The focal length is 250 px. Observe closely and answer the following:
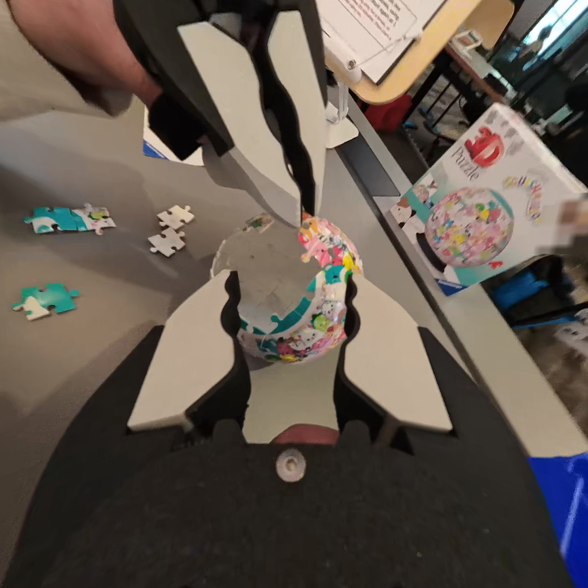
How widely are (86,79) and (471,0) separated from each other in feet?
1.473

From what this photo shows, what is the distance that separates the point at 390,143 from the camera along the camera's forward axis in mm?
2348

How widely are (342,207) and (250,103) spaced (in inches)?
13.02

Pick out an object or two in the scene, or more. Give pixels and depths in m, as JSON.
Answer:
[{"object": "paper stand", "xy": [397, 47], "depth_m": 0.340}, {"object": "ball", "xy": [330, 254], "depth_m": 0.162}]

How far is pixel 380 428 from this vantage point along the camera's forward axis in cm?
6.5

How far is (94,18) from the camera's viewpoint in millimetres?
107

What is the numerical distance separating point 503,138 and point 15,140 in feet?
1.815

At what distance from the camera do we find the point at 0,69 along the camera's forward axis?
0.437 feet

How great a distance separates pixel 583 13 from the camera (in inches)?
134.75

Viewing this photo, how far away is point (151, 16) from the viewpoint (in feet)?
0.277

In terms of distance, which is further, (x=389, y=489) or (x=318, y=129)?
(x=318, y=129)

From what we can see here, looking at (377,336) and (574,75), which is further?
(574,75)

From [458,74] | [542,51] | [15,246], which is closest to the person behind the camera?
[15,246]

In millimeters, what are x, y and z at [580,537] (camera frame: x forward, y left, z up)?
(247, -287, -244)

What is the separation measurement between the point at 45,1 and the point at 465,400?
0.226 meters

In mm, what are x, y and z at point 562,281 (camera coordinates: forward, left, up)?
(1521, -1653, 76)

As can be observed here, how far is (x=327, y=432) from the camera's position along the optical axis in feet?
0.346

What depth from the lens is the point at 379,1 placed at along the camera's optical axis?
1.086 feet
